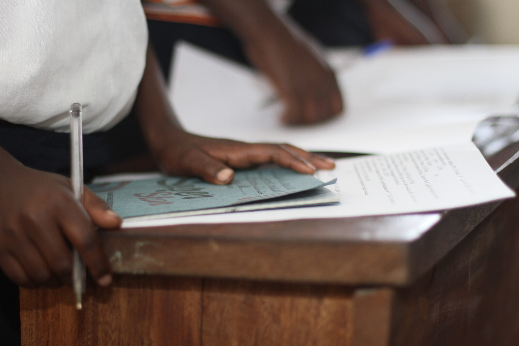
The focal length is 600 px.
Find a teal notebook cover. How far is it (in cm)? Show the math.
Pixel: (203, 192)
Edges: (93, 190), (334, 182)
Span in pixels = √((334 - 93)² + (190 - 182)²) = 241 px
Actual span ≈ 17.5 cm
Distance = focal length × actual span / span in pixels = 600 × 17.5 / 241 = 43.6 cm
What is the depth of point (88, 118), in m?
0.469
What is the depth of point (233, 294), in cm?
38.7
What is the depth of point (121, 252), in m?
0.374
